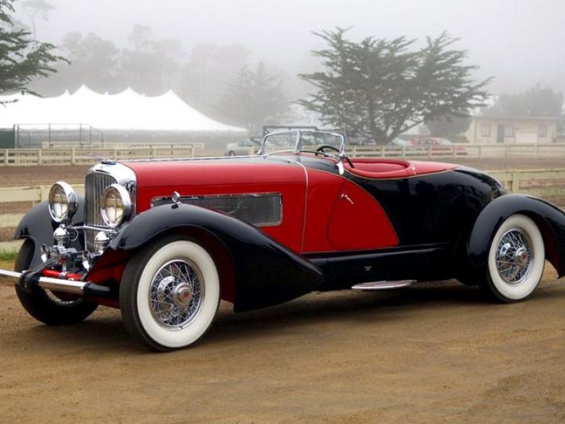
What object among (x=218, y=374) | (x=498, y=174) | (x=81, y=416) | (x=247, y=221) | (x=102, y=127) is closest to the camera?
(x=81, y=416)

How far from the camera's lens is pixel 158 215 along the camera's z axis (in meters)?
5.72

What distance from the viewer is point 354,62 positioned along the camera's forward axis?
171 ft

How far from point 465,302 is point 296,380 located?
288cm

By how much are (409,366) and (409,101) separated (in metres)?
48.3

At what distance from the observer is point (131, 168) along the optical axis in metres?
6.18

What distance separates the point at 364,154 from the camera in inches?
1487

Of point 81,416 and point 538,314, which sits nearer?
point 81,416

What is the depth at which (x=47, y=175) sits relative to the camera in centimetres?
2695

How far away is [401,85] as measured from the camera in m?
52.5

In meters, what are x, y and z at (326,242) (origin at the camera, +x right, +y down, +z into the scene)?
(0.33, 0.23, 6.77)

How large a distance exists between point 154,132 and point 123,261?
55.3 meters

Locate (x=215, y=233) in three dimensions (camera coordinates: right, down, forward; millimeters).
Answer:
(-444, 144, 5881)

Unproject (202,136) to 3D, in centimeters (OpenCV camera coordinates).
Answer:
(-558, -522, 6196)

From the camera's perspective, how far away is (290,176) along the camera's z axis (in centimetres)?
665

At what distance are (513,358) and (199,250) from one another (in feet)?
6.89

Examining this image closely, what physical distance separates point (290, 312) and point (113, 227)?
6.01 feet

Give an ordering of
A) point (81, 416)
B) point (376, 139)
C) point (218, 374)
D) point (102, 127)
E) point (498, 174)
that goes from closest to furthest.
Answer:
1. point (81, 416)
2. point (218, 374)
3. point (498, 174)
4. point (102, 127)
5. point (376, 139)

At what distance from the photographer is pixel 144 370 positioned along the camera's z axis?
5300 millimetres

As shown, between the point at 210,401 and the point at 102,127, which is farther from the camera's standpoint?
the point at 102,127

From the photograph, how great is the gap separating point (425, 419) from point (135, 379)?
5.59ft

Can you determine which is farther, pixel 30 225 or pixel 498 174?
pixel 498 174

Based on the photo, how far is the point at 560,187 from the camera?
50.1 ft
